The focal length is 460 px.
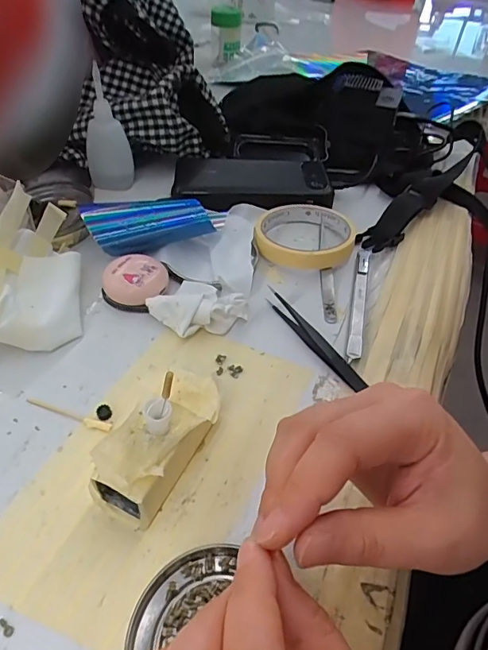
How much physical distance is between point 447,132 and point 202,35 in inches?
23.25

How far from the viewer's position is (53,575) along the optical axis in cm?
22.0

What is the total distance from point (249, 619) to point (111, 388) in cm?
19.4

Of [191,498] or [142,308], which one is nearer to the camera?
[191,498]

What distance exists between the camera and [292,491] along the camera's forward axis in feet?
0.52

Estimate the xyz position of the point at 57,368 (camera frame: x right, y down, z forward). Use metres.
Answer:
(-0.125, 0.029, 0.307)

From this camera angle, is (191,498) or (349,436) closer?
(349,436)

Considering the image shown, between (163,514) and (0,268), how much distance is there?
0.20m

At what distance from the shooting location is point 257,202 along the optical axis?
44.2 cm

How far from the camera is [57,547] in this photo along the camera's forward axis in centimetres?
22.9

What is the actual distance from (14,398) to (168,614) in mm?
162

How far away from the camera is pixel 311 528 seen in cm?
15.5

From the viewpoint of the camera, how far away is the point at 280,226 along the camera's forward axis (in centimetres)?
43.8

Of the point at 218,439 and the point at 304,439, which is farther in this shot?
the point at 218,439

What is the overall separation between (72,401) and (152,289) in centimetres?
10.0

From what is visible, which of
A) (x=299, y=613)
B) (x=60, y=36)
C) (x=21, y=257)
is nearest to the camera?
(x=299, y=613)

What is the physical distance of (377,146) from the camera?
1.794ft

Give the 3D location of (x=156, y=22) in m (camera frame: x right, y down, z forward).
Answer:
(-0.100, -0.348, 0.526)

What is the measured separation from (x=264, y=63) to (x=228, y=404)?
0.72 metres

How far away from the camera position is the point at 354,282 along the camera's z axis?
0.39 m

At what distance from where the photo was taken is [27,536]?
0.23m

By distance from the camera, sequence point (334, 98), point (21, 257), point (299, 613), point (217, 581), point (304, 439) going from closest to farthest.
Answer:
point (299, 613), point (304, 439), point (217, 581), point (21, 257), point (334, 98)

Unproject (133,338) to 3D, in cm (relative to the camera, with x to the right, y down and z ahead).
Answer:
(-8.0, 1.0, 33.2)
